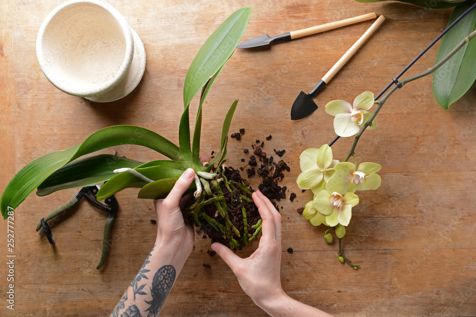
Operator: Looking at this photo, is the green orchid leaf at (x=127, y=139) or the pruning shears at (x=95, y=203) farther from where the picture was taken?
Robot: pruning shears
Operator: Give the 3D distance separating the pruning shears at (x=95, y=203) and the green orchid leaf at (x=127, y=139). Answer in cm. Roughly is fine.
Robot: 20
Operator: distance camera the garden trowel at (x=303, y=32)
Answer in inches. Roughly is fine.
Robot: 24
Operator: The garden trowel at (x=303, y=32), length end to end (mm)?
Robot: 240
